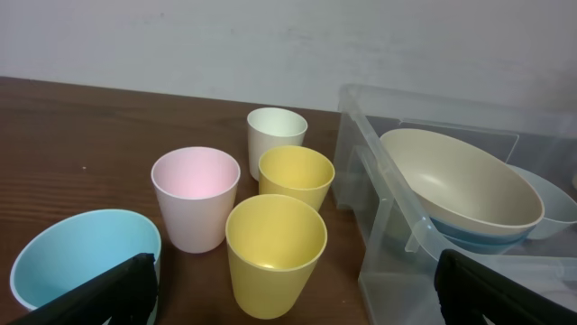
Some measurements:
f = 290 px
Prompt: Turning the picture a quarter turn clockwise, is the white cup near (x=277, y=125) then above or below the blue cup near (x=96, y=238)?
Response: Below.

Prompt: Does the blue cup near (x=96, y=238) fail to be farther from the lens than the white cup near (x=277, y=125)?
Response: Yes.

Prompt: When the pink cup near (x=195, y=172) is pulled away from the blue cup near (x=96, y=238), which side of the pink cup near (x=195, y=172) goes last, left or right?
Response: Left.

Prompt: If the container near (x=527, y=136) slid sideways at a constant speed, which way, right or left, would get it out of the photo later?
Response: Left.

